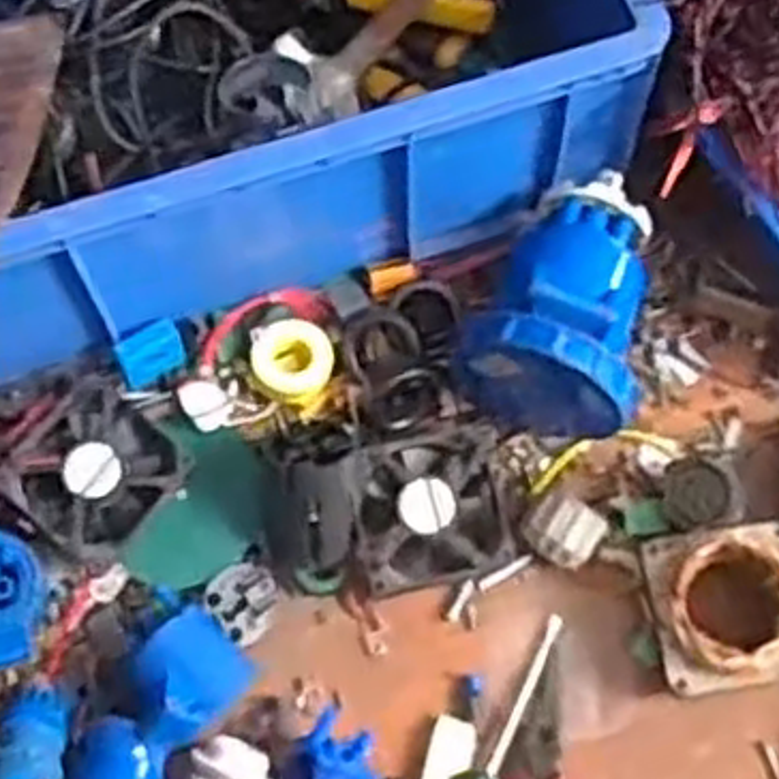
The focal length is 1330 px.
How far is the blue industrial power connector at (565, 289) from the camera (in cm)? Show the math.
Opposite edges: (562, 185), (562, 439)
True span ≈ 14.5 cm
Span in the image = 439 - 185 = 254 px
Depth = focal length * true span / span in the image = 1330 * 14.5 / 254 = 75.9 cm
